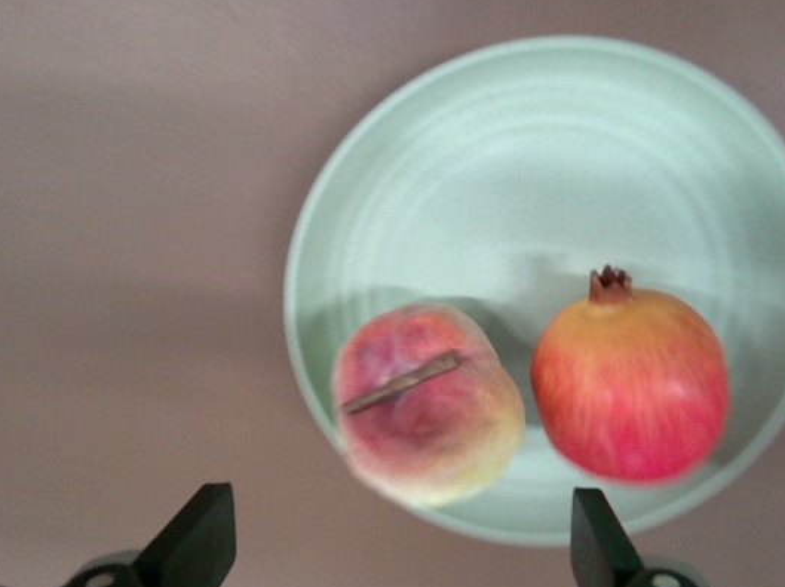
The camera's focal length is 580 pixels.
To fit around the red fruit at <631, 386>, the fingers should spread 7.7 centimetres.
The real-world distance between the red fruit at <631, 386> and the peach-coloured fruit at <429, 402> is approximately 7.4 centimetres.
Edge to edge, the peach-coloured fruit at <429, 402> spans 6.8 centimetres.
